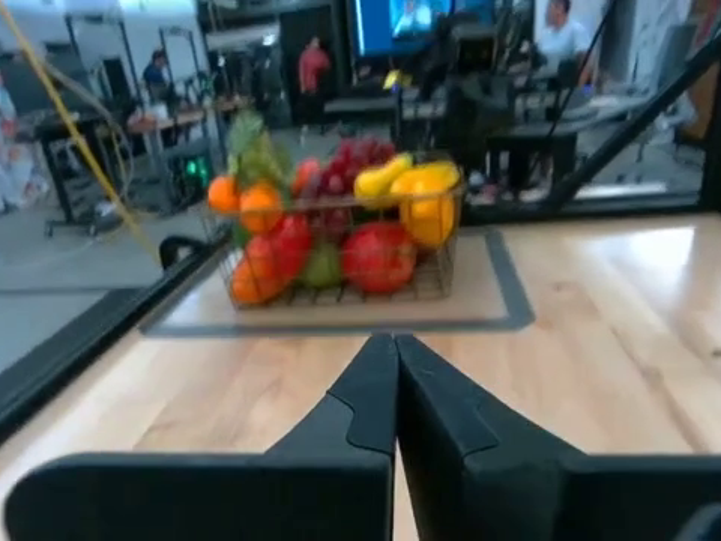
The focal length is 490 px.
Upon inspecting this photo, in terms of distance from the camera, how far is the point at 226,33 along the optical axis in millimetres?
5139

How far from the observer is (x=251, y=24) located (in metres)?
5.11

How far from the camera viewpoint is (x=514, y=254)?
2.022 feet

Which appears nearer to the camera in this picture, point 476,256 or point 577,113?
point 476,256

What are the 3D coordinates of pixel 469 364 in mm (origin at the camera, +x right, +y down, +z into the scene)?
(90, 78, 406)

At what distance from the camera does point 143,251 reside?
362.6 cm

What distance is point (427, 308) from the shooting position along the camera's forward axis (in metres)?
0.51

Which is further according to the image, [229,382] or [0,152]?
[0,152]

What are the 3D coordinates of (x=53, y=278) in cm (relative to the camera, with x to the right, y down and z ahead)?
(-213.5, 5.7, 328.5)

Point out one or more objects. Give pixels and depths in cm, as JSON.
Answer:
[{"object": "basket", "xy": [338, 241], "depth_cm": 53.2}]

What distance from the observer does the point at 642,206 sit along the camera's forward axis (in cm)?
69.6

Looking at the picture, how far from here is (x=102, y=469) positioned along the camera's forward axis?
0.114ft

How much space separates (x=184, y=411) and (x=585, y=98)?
4.690 ft

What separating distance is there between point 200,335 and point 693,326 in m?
0.46

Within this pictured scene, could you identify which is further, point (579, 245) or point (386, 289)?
point (579, 245)

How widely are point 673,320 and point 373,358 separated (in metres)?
0.44

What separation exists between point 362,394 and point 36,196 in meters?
6.29

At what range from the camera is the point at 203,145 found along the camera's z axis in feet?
16.83
